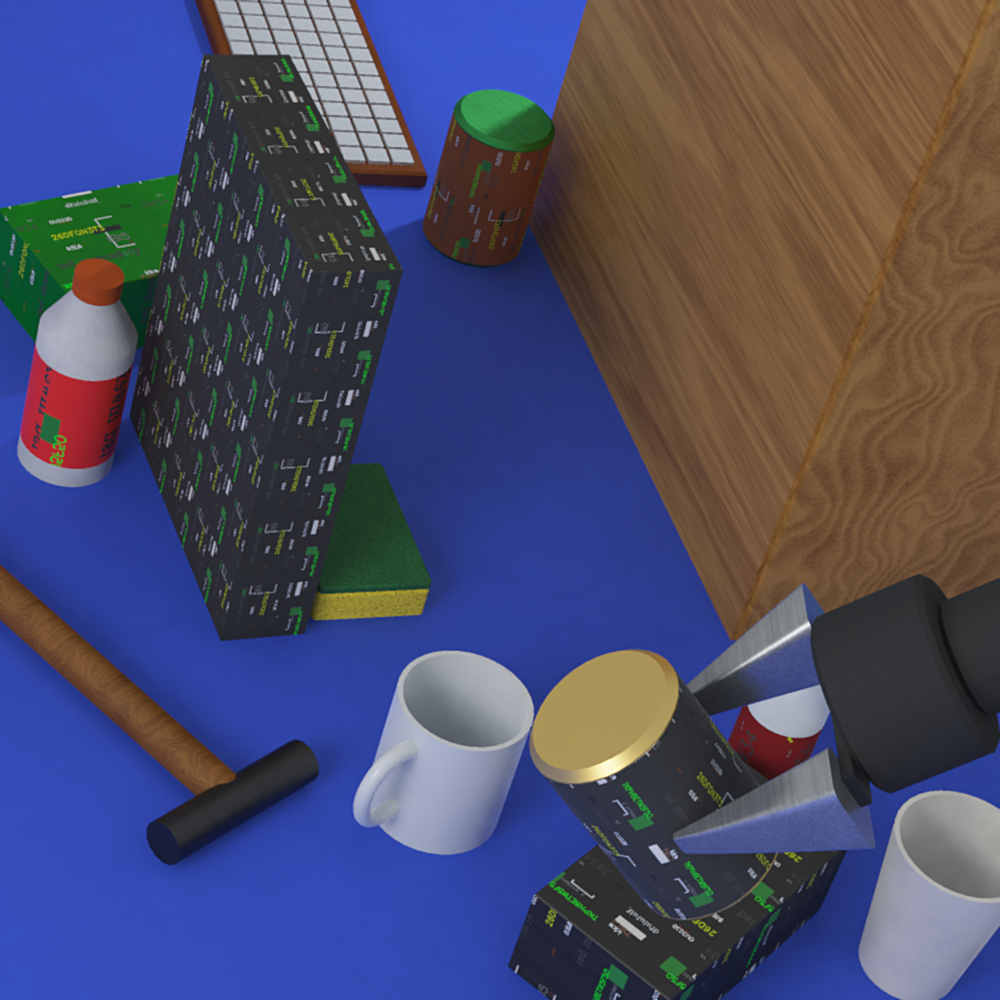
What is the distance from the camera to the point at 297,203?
1.639 m

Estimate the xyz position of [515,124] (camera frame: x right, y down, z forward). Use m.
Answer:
(0.011, -0.265, 2.077)

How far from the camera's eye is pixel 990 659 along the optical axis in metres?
1.239

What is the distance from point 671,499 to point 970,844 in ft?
1.227

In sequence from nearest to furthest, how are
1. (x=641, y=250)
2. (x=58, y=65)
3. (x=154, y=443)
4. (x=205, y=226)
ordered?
(x=205, y=226)
(x=154, y=443)
(x=641, y=250)
(x=58, y=65)

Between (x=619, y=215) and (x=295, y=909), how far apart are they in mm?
619

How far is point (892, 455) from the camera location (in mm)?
1801

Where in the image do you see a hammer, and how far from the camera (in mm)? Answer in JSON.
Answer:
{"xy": [160, 735], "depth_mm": 1668}

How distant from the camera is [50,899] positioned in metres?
1.589

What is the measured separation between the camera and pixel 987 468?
6.022 feet

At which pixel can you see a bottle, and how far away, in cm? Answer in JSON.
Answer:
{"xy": [79, 380], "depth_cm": 178.8}

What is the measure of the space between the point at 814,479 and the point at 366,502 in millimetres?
283

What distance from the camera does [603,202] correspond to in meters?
2.057

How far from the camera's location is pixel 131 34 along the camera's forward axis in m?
2.250

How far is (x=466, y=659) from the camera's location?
1687 mm

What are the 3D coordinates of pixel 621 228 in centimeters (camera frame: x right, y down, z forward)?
(8.4, -18.7, 202.9)

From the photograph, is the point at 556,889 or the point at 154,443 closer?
the point at 556,889

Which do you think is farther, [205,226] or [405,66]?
[405,66]

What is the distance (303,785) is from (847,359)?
40.6 cm
